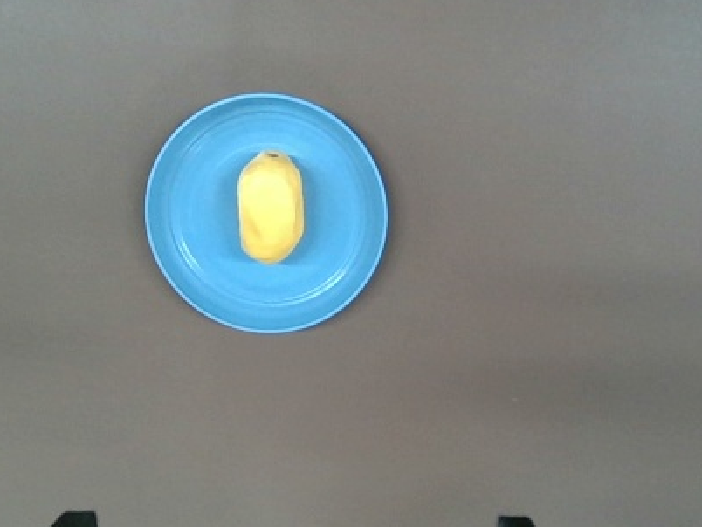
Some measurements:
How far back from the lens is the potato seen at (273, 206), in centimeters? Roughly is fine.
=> 52 cm
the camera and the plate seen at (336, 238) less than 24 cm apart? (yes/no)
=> no
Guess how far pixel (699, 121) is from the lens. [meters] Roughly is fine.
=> 0.56 m
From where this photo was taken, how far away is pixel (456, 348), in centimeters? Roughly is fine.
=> 60 cm
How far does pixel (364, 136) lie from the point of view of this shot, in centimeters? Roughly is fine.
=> 56 cm
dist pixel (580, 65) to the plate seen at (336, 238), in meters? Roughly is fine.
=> 0.24 m
